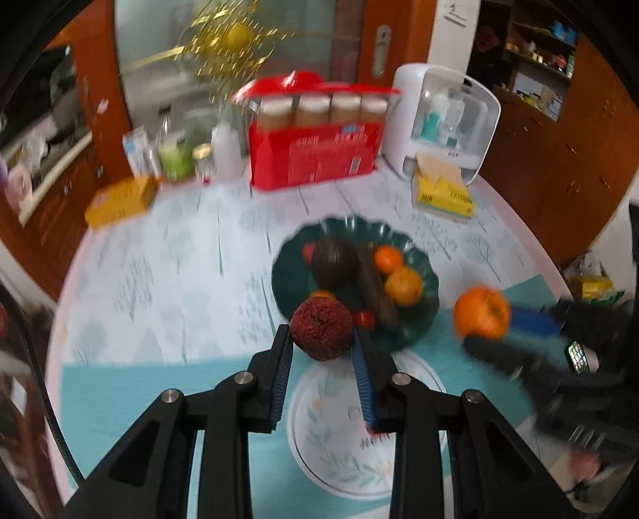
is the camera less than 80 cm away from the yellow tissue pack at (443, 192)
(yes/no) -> yes
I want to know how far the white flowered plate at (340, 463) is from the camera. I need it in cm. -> 21
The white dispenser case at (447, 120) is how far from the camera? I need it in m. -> 0.46
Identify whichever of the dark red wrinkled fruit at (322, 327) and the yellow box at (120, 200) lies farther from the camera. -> yellow box
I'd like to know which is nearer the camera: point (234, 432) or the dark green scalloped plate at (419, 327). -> point (234, 432)
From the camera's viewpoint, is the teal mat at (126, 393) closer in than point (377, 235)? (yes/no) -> yes
